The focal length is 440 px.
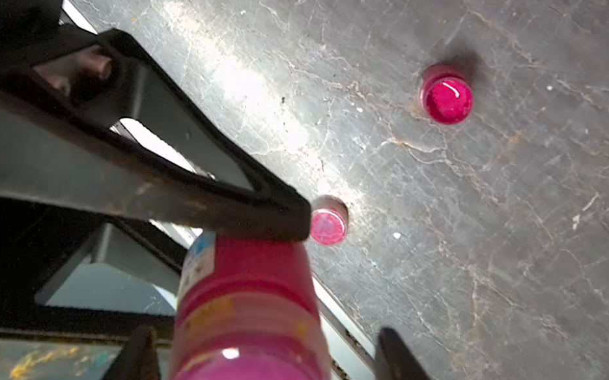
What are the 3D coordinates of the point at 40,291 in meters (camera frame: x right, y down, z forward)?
(-0.068, 0.023, 0.113)

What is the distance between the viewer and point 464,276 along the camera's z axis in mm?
375

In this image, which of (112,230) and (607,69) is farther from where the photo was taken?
(607,69)

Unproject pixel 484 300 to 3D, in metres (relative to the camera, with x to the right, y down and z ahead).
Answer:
(0.141, 0.078, 0.381)

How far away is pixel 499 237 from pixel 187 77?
0.870 ft

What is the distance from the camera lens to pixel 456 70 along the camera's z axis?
305 millimetres

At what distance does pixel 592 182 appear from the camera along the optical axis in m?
0.33

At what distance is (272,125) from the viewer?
0.34 meters

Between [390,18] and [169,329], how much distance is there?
0.25 m

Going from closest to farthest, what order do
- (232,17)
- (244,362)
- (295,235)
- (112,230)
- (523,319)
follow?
(244,362)
(295,235)
(112,230)
(232,17)
(523,319)

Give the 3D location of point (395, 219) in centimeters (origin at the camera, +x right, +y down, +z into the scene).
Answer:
(7.0, 1.8, 36.1)

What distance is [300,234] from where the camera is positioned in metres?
0.12

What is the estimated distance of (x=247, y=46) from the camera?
1.036 ft

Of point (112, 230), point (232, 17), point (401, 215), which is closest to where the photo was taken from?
point (112, 230)

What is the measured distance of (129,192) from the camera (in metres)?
0.09

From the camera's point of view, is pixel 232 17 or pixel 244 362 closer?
pixel 244 362

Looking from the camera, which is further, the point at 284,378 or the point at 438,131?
the point at 438,131

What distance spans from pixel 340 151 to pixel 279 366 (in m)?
0.26

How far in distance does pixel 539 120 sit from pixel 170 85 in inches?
10.89

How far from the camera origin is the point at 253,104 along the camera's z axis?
335 millimetres

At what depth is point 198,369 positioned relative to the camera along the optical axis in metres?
0.09

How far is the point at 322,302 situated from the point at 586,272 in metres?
0.20

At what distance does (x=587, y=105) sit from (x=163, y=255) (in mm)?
294
